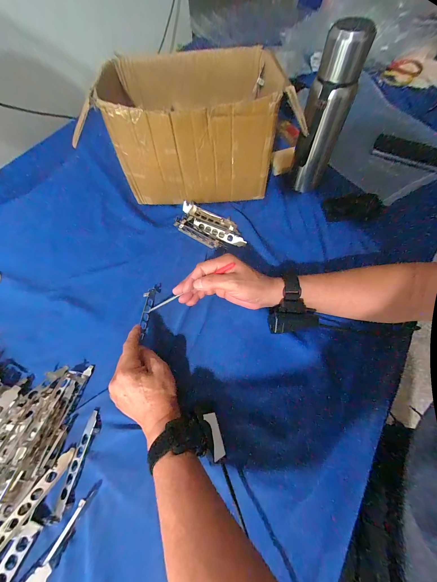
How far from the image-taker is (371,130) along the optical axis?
59.2 centimetres

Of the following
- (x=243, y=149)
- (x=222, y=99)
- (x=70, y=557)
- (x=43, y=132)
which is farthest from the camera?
(x=43, y=132)

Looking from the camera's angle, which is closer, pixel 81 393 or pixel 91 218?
pixel 81 393

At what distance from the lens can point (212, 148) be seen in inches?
15.13

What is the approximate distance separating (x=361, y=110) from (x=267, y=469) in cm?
85.5

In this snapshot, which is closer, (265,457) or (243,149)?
(265,457)

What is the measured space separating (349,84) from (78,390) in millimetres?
630

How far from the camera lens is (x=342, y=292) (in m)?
0.34

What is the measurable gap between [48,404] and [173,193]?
16.82 inches

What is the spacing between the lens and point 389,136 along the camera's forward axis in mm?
563

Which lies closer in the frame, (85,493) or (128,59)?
(85,493)

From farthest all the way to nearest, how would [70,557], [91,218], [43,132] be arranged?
[43,132] → [91,218] → [70,557]

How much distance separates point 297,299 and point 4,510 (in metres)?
0.47

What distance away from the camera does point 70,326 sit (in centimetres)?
39.8

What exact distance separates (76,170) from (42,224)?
5.87 inches

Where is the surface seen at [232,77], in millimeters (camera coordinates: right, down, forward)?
(29, -450, 468)

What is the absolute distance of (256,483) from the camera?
0.969ft

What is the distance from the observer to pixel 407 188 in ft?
1.58

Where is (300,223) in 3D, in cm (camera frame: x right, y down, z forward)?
(17.8, -14.8, 48.3)

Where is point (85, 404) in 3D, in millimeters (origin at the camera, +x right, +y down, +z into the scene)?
(-203, 172, 337)

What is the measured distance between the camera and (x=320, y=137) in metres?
0.41

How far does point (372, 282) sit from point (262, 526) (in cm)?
35.5

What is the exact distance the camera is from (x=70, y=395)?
1.119 feet
